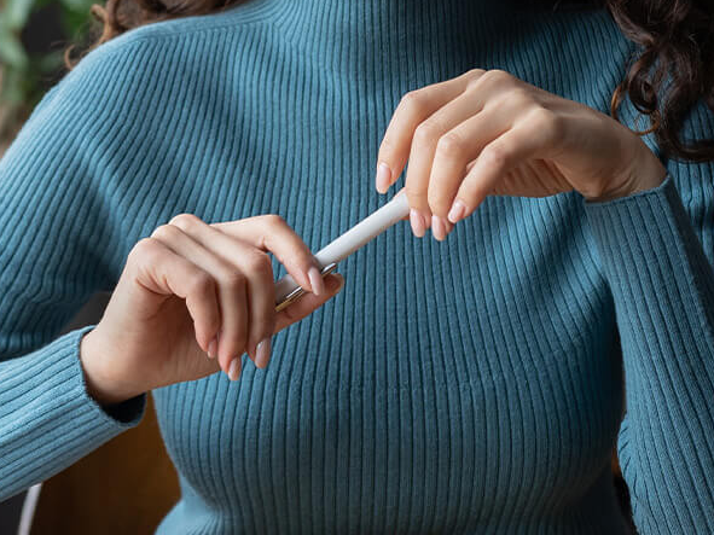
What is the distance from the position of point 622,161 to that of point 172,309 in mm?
280

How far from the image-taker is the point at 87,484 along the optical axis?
144 centimetres

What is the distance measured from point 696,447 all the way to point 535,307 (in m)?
0.16

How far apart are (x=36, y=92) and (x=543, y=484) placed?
2.22 m

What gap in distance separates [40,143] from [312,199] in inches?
8.1

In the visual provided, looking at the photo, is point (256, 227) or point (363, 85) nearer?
point (256, 227)

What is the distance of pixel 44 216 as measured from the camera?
1.29 metres

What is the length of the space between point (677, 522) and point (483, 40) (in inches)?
17.1

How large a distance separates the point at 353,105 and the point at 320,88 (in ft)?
0.10

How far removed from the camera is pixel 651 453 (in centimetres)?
119

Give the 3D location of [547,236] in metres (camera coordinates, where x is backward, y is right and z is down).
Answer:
(-1.29, 0.13, -0.02)

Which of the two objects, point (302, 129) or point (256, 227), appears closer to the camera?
point (256, 227)

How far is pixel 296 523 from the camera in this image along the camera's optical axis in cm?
123

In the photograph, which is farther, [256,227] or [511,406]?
[511,406]

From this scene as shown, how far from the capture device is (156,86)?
1361 mm

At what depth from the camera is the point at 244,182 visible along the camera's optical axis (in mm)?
1339

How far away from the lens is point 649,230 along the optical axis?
3.75 ft

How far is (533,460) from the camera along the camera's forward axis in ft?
4.13

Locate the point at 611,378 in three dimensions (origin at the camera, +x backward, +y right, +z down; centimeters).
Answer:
(-131, 18, 8)

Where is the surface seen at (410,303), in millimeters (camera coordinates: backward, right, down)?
(-1282, 36, 25)

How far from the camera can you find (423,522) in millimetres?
1251
